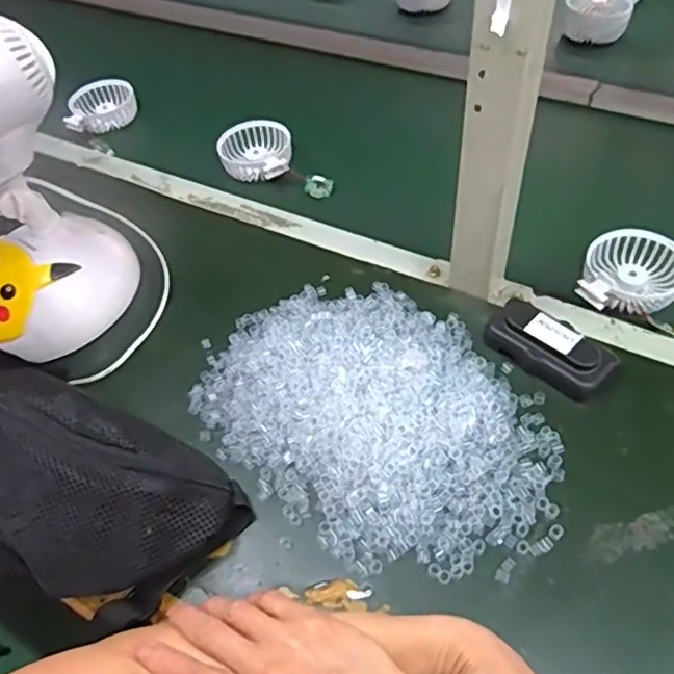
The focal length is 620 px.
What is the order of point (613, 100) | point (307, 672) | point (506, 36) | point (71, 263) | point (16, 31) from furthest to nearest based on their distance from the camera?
1. point (613, 100)
2. point (71, 263)
3. point (16, 31)
4. point (506, 36)
5. point (307, 672)

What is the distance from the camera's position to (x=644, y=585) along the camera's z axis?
1.339 ft

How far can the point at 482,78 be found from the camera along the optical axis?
0.446 meters

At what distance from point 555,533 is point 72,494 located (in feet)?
1.140

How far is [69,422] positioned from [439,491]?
0.282 m

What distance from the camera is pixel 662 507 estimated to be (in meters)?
0.446

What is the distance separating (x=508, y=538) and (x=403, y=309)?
227 millimetres

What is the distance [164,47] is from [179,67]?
0.047 meters

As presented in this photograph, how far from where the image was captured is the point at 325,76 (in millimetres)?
1043

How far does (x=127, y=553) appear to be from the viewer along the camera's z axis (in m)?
0.422

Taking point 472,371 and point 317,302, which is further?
point 317,302

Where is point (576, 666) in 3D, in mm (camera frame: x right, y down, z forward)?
(153, 210, 381)

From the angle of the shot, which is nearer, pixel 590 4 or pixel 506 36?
pixel 506 36

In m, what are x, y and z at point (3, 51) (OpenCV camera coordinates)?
(-0.250, -0.212, 0.476)

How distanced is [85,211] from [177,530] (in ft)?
1.146

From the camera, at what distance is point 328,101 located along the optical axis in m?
1.044

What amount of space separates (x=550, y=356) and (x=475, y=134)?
0.185 m

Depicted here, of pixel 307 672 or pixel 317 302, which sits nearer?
pixel 307 672

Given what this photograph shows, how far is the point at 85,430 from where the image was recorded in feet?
1.476

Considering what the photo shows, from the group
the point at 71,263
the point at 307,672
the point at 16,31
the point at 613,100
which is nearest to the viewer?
the point at 307,672

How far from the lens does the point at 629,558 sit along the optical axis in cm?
42.2

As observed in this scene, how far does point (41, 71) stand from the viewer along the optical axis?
506 mm

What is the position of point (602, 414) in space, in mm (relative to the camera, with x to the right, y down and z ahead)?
(213, 63, 498)
